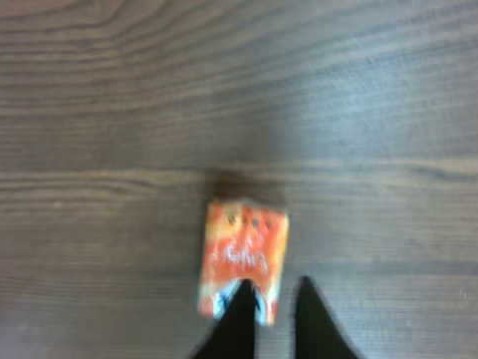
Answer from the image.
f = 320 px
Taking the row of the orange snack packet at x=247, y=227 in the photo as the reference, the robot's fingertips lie below it.
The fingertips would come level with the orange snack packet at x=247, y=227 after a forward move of 9.5 cm.
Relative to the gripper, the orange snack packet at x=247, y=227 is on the left.
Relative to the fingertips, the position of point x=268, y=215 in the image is higher.
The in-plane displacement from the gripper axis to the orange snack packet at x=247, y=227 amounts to 1.3 cm left and 4.2 cm down.
